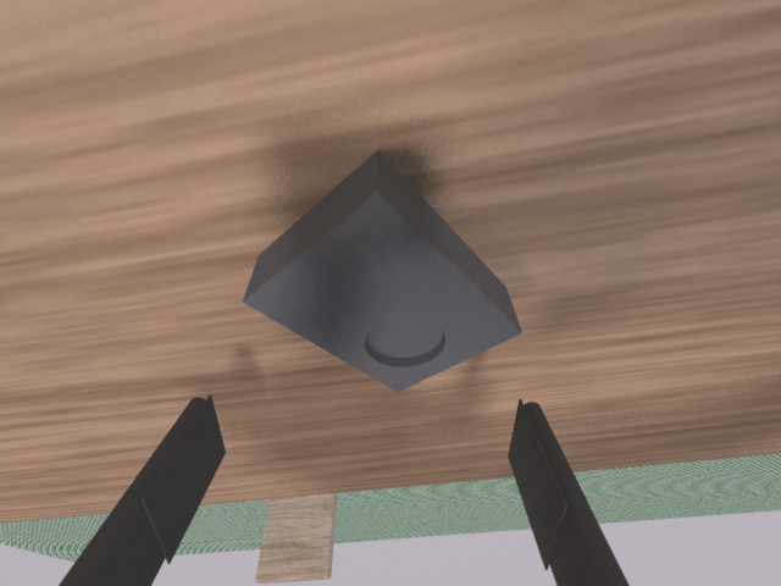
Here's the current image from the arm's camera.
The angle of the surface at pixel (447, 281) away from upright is 90 deg.
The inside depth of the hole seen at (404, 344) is 0.4 cm.
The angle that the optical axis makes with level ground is 45 deg.
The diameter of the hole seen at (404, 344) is 2.4 cm.
